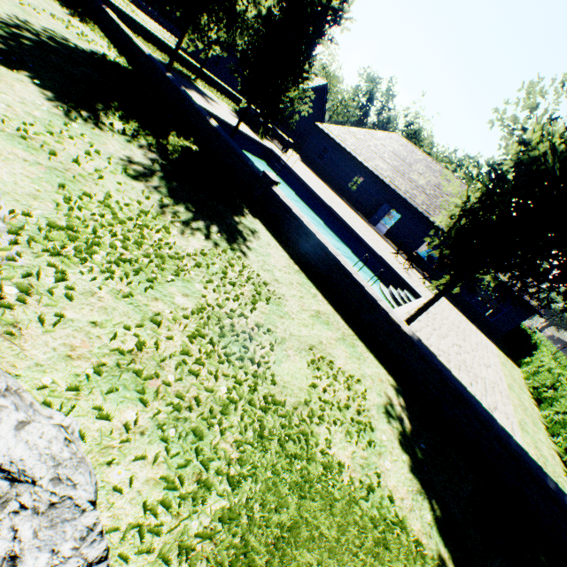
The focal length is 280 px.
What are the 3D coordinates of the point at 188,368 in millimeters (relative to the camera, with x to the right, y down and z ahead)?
(-1038, 932, 3090)

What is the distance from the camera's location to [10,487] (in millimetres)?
1319

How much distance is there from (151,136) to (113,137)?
58.2 inches

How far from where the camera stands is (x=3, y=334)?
227 cm

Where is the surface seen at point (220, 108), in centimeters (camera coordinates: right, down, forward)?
(-430, -1188, 1925)

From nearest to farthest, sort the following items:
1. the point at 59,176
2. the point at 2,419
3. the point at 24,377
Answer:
the point at 2,419 < the point at 24,377 < the point at 59,176

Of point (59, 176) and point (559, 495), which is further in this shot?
point (559, 495)

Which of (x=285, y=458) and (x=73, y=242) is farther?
(x=73, y=242)

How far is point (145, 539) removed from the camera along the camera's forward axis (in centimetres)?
193

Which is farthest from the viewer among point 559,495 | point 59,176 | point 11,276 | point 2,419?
point 559,495

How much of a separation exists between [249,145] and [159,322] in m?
18.8

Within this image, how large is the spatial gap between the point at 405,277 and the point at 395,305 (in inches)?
120

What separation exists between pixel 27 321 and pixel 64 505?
1743 millimetres

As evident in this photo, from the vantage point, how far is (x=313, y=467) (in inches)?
123

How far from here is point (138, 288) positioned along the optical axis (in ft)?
11.4

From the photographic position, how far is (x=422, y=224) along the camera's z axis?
24.2 m

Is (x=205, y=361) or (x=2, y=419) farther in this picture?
(x=205, y=361)

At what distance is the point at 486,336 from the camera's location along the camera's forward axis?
2053 cm

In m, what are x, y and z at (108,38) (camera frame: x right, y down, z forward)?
(-7.92, -11.09, 12.84)

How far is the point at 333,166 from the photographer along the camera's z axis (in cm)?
2858

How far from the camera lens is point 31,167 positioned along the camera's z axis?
382cm

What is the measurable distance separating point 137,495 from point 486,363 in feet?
51.5

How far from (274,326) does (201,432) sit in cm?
225
